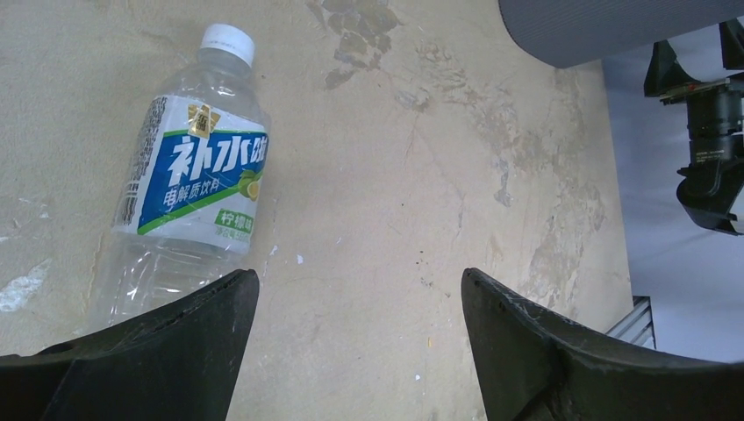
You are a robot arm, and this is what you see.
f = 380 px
If y increases upward from the bottom of the image, is the y of the white cap at (225, 39) minus the y of the bottle at (184, 218) negative or positive? Answer in JSON.
=> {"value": "positive"}
Say someone nudges the white cap at (225, 39) straight away from the middle of the picture. Would it slide left or right? Answer in JSON.
=> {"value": "left"}
To push the bottle at (184, 218) off the farther of the photo's left and right edges, which side of it do I poke, right or left? Answer in JSON.
=> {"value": "left"}
